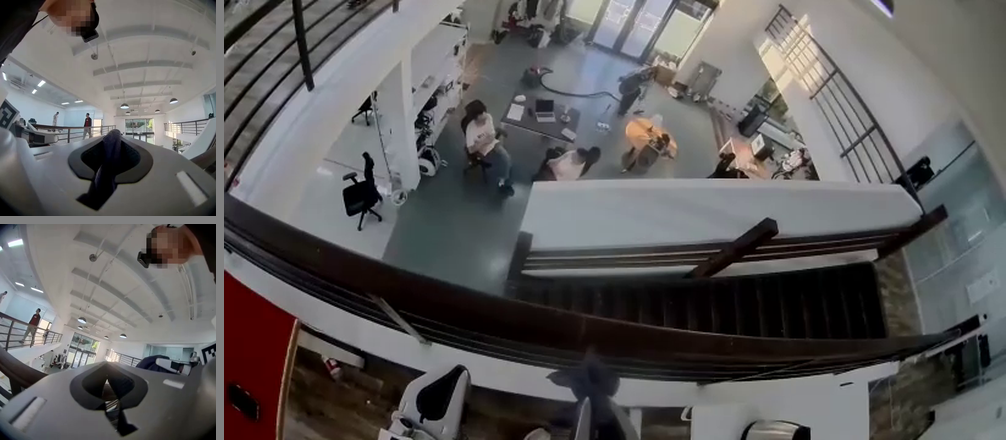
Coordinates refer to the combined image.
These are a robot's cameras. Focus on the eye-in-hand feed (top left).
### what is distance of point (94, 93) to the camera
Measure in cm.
346.2 centimeters

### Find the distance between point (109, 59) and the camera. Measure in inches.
90.4 inches

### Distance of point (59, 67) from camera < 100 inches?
yes

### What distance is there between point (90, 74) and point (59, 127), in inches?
106.4 inches

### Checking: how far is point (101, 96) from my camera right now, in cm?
423.5 centimeters

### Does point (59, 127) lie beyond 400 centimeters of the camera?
no

